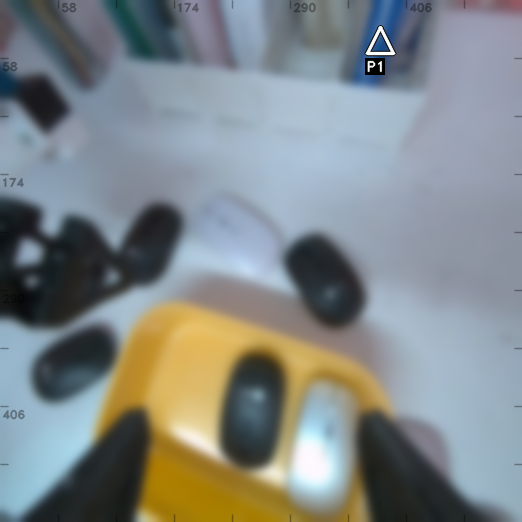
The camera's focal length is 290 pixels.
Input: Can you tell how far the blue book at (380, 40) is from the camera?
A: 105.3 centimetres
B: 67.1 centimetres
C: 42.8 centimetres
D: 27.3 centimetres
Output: D: 27.3 centimetres
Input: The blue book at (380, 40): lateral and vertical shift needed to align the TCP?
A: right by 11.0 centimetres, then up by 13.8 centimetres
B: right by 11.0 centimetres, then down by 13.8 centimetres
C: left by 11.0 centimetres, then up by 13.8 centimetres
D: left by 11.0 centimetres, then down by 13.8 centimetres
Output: A: right by 11.0 centimetres, then up by 13.8 centimetres
